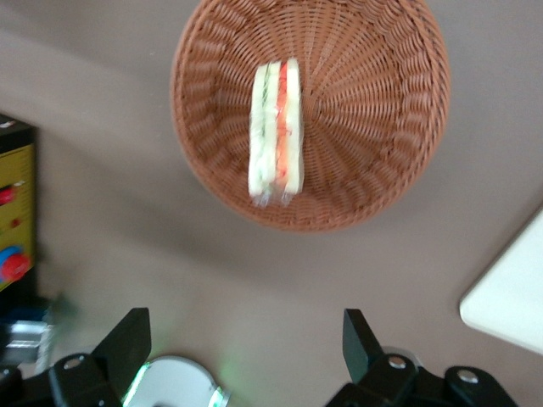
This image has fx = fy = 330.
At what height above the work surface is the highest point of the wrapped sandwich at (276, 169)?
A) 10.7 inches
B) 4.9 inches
B
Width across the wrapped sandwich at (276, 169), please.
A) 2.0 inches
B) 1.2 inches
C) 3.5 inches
A
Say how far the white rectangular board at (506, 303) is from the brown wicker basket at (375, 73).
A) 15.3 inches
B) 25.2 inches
A
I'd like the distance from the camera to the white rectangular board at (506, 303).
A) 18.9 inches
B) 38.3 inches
A
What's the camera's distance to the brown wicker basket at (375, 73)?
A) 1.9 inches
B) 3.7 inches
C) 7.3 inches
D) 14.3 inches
D
